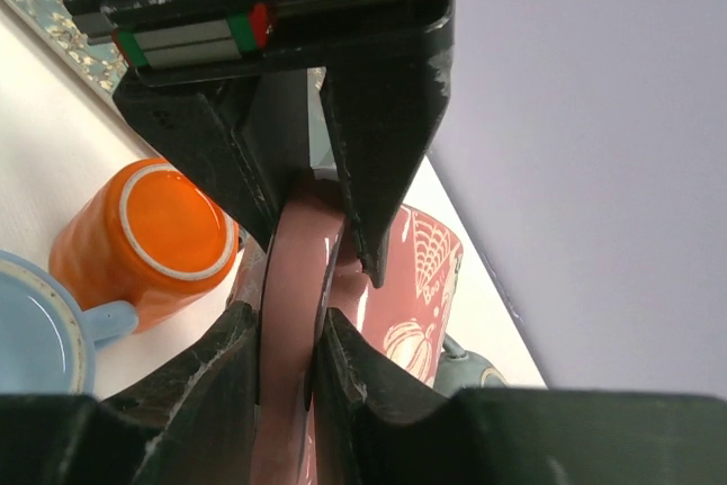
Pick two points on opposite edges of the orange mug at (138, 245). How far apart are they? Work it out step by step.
Physical size ≈ 7.5 cm
Opposite edges: (90, 200), (195, 299)
Apparent size = √((195 − 90)² + (299 − 200)²) = 144 px
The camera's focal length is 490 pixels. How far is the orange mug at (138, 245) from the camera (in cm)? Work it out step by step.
Depth = focal length × physical size ÷ apparent size = 490 × 7.5 ÷ 144 = 25.5 cm
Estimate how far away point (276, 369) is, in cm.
12.0
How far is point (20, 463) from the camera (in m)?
0.031
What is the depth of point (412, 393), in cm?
7.9
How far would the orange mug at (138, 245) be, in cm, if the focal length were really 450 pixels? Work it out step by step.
Depth = focal length × physical size ÷ apparent size = 450 × 7.5 ÷ 144 = 23.4 cm
